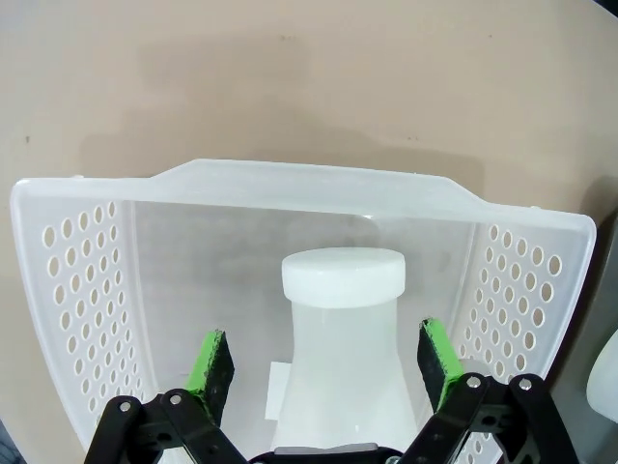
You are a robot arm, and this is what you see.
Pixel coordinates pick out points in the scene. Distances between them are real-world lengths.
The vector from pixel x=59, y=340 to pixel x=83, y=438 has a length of 0.052 m.
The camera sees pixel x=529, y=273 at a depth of 0.133 m.
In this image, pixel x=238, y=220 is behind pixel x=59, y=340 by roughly 0.057 m.
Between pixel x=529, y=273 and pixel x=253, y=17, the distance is 0.170 m.
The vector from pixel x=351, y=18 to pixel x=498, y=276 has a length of 0.143 m.
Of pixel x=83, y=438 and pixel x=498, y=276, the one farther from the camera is pixel x=498, y=276.
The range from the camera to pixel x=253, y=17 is 0.138 m.
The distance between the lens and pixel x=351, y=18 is 0.140 m.
